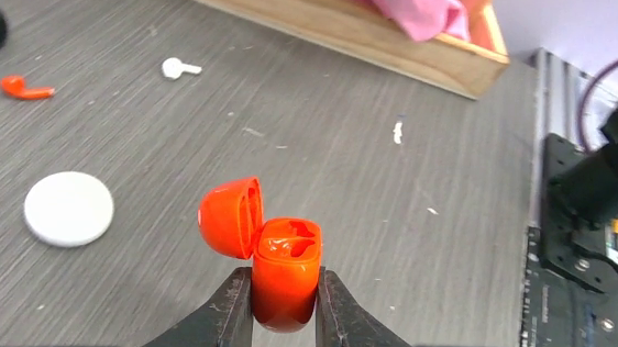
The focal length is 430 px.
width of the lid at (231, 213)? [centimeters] 2.0 centimeters
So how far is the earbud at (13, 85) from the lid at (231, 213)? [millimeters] 265 millimeters
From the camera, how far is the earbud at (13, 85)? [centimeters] 29.8 centimeters
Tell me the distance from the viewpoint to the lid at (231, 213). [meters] 0.124 meters
